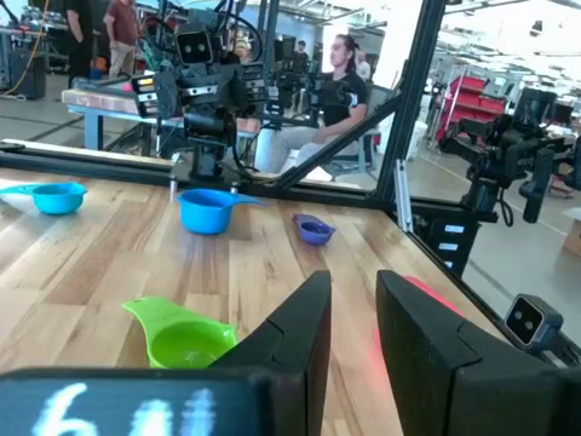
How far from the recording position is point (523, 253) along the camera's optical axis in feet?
10.605

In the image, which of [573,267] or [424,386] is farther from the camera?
[573,267]

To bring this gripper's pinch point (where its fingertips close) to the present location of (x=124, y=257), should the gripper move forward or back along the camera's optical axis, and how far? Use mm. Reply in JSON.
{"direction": "forward", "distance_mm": 372}

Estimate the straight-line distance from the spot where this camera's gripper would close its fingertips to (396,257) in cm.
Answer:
51.8

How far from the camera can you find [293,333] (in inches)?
2.69

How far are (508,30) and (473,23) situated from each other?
378 millimetres

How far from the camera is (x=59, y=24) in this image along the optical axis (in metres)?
4.388

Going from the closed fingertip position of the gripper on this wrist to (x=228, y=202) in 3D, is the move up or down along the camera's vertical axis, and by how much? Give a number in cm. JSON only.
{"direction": "up", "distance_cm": 4.3}

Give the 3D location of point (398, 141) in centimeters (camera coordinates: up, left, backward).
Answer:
(15.2, -21.6, -76.3)

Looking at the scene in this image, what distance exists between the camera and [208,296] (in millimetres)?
432

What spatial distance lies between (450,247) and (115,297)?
70.8 cm

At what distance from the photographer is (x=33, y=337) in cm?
33.8

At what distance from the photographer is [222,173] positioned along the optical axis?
2.486 ft

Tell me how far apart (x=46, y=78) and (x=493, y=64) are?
5.211 m

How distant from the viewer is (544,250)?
3380mm

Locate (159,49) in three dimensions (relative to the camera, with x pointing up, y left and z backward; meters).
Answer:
(0.240, 0.185, -0.572)

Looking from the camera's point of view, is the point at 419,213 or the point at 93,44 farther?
the point at 93,44

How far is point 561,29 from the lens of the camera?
3864mm

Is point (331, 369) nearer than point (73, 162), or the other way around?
point (331, 369)

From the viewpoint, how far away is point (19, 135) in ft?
12.434

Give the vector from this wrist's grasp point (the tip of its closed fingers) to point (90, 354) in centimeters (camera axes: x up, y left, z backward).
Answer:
(-9.0, 18.1, -22.0)

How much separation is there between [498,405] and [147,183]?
75.2cm

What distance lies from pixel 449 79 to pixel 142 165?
430.0cm

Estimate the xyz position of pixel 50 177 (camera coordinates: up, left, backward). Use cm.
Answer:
(6.8, 40.1, -68.8)

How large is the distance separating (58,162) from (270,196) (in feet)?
1.227

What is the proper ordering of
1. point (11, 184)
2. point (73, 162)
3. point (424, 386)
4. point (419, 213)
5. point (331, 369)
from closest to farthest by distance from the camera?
point (424, 386) < point (331, 369) < point (11, 184) < point (73, 162) < point (419, 213)

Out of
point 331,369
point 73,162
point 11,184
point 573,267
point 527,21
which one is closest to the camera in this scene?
point 331,369
